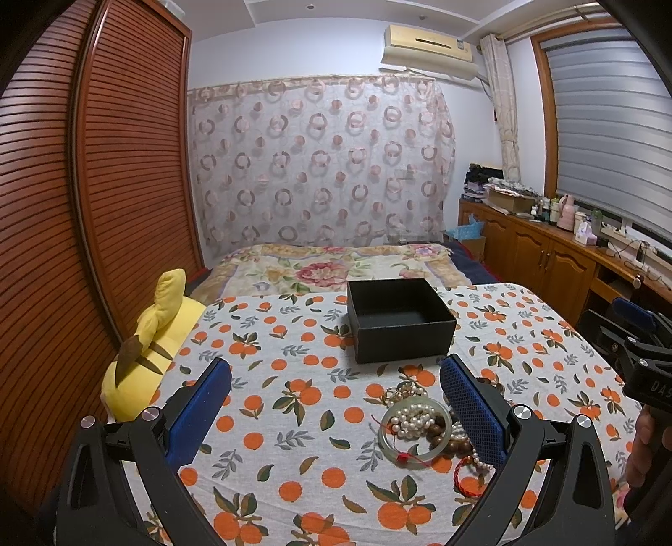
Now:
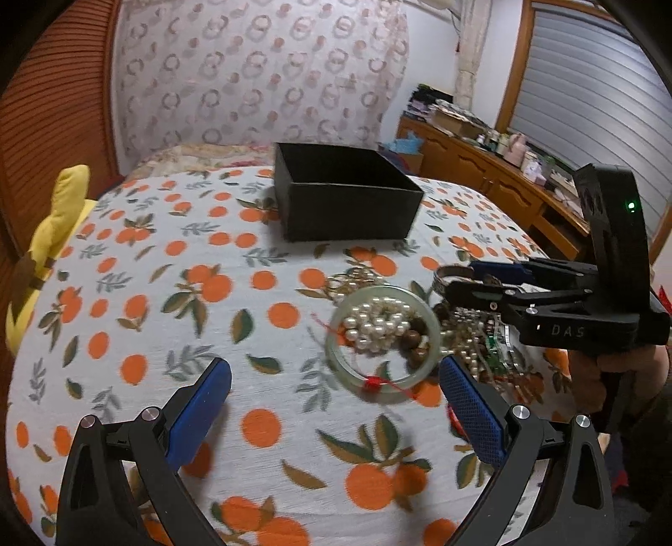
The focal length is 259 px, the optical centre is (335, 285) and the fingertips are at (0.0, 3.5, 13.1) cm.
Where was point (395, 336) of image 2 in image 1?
[423, 428]
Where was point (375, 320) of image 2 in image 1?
[411, 419]
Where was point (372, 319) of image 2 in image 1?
[409, 418]
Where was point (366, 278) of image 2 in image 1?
[411, 390]
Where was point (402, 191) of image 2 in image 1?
[440, 323]
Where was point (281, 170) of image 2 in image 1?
[352, 306]
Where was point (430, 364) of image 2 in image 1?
[443, 445]
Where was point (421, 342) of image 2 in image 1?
[440, 432]
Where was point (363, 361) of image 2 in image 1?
[401, 443]
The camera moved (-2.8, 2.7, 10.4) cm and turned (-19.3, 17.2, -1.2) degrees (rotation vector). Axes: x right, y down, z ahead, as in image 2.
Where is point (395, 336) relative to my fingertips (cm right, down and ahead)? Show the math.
In image 1: (423, 428)
Lens distortion: too large to triangulate
Depth by eye ~ 16.7 cm
Right of the camera = (x - centre x) * depth / focal length = (395 - 335) * 16.7 / 259 = 3.9 cm
Down from the camera = (y - centre y) * depth / focal length = (336 - 285) * 16.7 / 259 = 3.3 cm
From the fingertips = (right, down, depth) - fingertips = (3.9, 3.3, 16.7) - (0.0, 3.5, 13.1) = (3.9, -0.2, 3.6) cm
Between the fingers? no
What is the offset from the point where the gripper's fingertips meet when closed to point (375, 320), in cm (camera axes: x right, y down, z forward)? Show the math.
In image 1: (411, 419)
Lens distortion: too large to triangulate
Depth by eye ~ 16.2 cm
Right of the camera = (x - centre x) * depth / focal length = (375 - 335) * 16.2 / 259 = 2.5 cm
Down from the camera = (y - centre y) * depth / focal length = (320 - 285) * 16.2 / 259 = 2.2 cm
From the fingertips = (right, down, depth) - fingertips = (2.5, 2.2, 16.2) - (0.0, 3.5, 13.1) = (2.5, -1.3, 3.1) cm
Between the fingers? no
